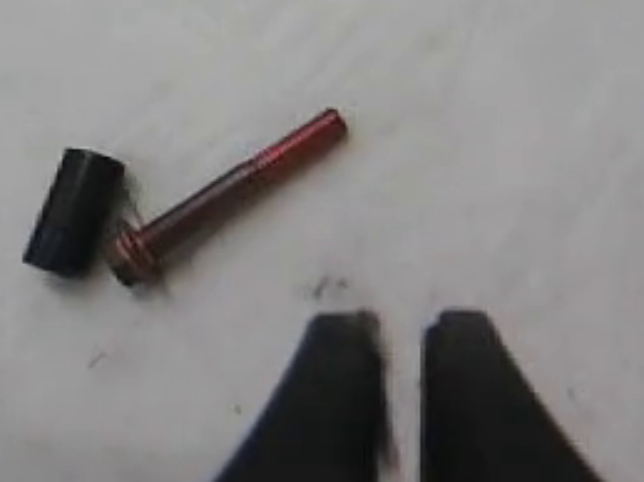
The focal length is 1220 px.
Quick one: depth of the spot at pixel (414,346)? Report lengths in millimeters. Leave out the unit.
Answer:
104
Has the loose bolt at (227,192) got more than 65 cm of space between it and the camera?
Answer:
no
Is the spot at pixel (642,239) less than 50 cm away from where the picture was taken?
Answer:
yes
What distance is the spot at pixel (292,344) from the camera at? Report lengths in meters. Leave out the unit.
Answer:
0.314
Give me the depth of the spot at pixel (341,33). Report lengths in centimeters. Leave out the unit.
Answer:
32.5
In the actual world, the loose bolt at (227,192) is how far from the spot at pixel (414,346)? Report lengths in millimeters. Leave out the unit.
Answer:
220
